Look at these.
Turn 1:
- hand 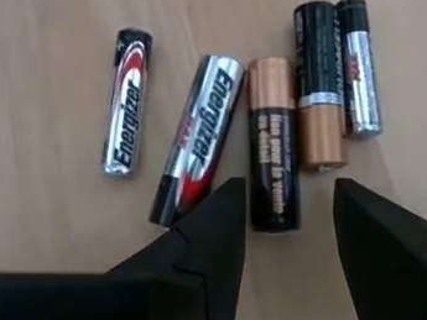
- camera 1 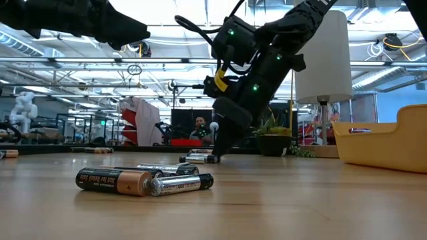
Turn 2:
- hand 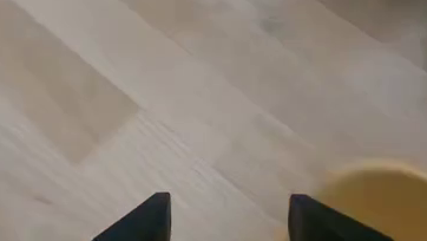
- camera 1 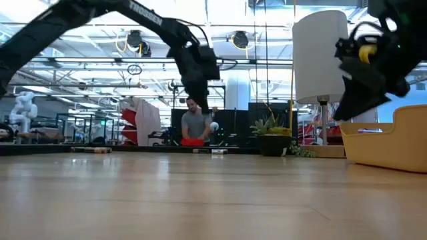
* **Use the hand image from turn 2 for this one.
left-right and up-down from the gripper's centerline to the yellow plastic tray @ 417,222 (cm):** right: 7, down: 2
